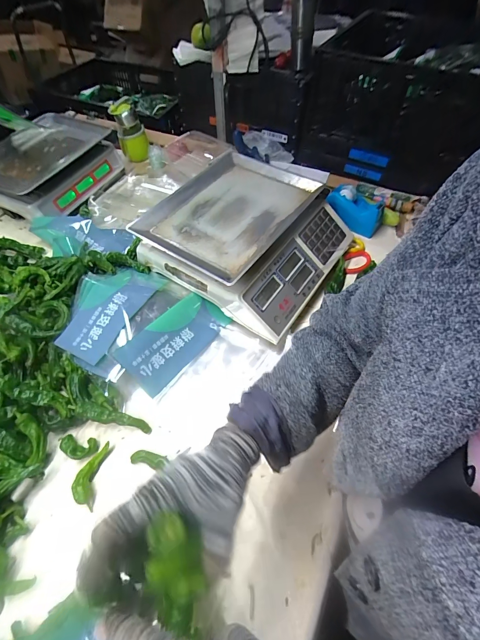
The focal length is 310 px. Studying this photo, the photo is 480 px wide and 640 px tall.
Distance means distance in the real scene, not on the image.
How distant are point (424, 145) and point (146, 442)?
88.8 centimetres

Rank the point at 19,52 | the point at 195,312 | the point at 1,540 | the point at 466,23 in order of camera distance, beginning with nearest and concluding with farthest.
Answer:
the point at 1,540 < the point at 195,312 < the point at 466,23 < the point at 19,52

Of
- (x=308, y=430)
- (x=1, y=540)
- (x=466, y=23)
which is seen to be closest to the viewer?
(x=308, y=430)

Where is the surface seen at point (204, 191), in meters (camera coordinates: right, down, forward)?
(-0.077, -0.281, 0.673)

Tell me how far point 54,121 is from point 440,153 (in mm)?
991

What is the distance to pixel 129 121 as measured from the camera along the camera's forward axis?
82.0 centimetres

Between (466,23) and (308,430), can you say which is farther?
(466,23)

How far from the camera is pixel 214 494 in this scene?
0.770 feet

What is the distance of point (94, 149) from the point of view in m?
0.762

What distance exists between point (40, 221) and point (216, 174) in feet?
1.360

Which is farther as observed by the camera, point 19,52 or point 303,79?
point 19,52

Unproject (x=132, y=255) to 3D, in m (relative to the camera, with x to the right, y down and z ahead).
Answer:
(-0.238, -0.143, 0.681)

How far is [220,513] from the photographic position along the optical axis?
230mm

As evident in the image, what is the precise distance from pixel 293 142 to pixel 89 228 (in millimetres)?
597

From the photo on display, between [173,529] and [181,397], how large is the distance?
13.04 inches

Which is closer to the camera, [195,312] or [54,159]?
[195,312]

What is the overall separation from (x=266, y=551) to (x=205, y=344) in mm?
337

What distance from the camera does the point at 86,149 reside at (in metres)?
0.759

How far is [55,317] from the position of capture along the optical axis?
0.581 metres

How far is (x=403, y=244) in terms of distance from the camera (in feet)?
0.815

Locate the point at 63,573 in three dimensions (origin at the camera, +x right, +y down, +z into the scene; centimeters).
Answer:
(-22.8, 32.7, 39.8)

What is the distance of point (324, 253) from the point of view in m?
0.654

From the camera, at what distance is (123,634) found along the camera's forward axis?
0.665 ft
